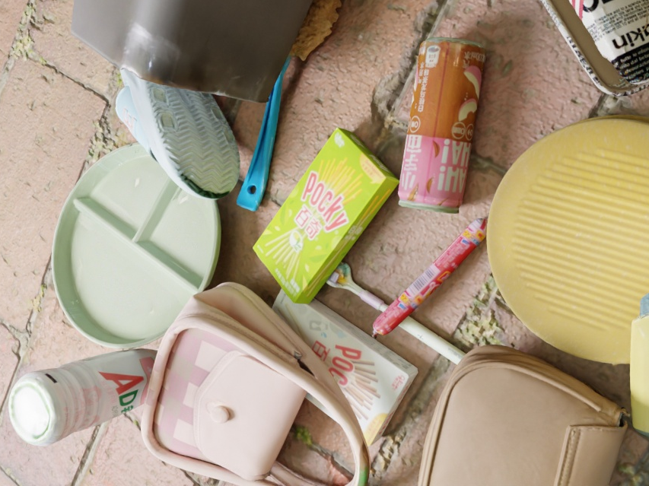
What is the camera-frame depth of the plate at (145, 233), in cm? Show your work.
Edge pixels: (177, 186), (72, 327)
True size across the view: about 19.3 cm
Size in pixels = sqrt((177 - 72)^2 + (327 - 186)^2) = 176 px
Focal length: about 700 px
Depth = focal length * true size / size in pixels = 700 * 19.3 / 176 = 76.8 cm
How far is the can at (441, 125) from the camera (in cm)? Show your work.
Edge pixels: (454, 38), (428, 210)
True size across the view: about 15.3 cm
Size in pixels = sqrt((454 - 428)^2 + (210 - 38)^2) = 174 px
Depth = focal length * true size / size in pixels = 700 * 15.3 / 174 = 61.6 cm
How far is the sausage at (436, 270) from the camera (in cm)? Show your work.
Edge pixels: (486, 223), (373, 336)
True size across the view: about 14.4 cm
Size in pixels = sqrt((486 - 373)^2 + (336 - 223)^2) = 160 px
Depth = focal length * true size / size in pixels = 700 * 14.4 / 160 = 63.0 cm
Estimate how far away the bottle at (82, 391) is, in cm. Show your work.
Edge pixels: (8, 415), (148, 380)
True size across the view: about 14.7 cm
Size in pixels = sqrt((148 - 8)^2 + (415 - 380)^2) = 144 px
Depth = focal length * true size / size in pixels = 700 * 14.7 / 144 = 71.5 cm
